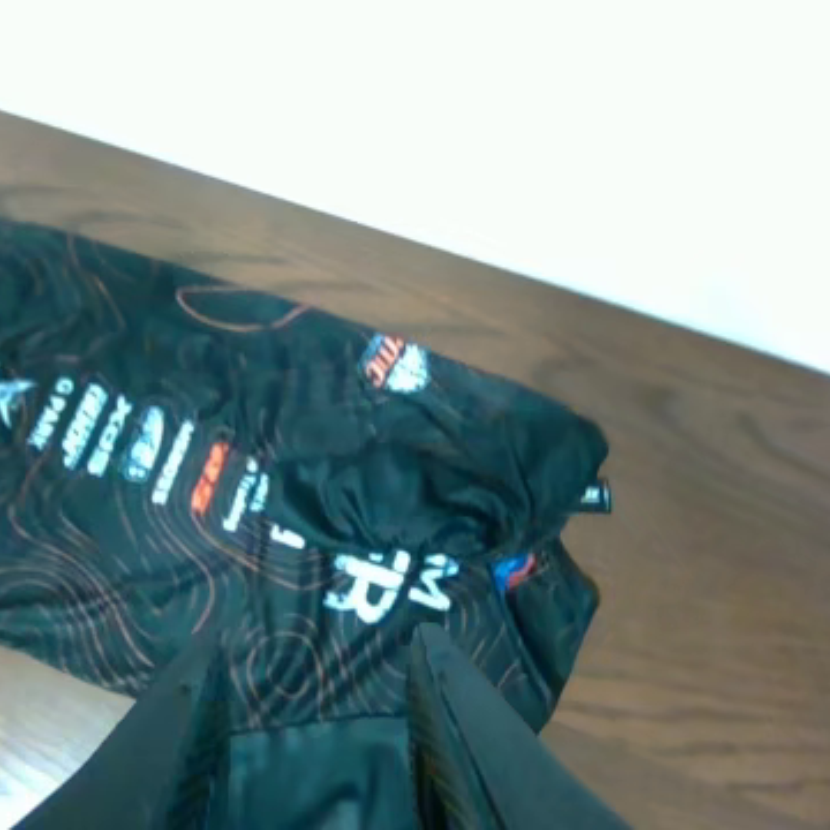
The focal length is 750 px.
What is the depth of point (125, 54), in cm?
62.0
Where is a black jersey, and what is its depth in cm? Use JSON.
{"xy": [97, 457], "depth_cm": 59.9}
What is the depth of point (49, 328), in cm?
64.8
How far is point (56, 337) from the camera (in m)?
0.644
